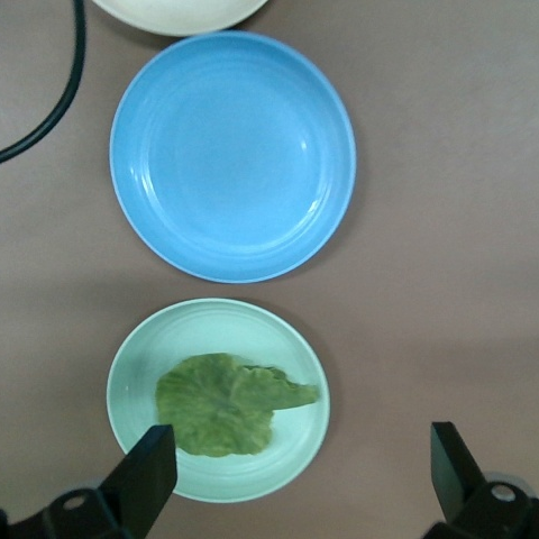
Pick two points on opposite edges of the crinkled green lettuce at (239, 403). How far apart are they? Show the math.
Actual span ~ 14.8 cm
Opposite edges: (157, 409), (317, 398)
Span in pixels = sqrt((317 - 157)**2 + (409 - 398)**2) = 160 px
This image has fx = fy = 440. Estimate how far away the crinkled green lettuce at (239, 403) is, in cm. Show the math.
Depth = focal length * actual span / span in pixels = 440 * 14.8 / 160 = 40.7 cm
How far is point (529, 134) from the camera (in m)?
0.373
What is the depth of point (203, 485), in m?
0.414
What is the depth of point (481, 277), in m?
0.396
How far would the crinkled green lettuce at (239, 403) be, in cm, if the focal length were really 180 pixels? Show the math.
Depth = focal length * actual span / span in pixels = 180 * 14.8 / 160 = 16.6 cm
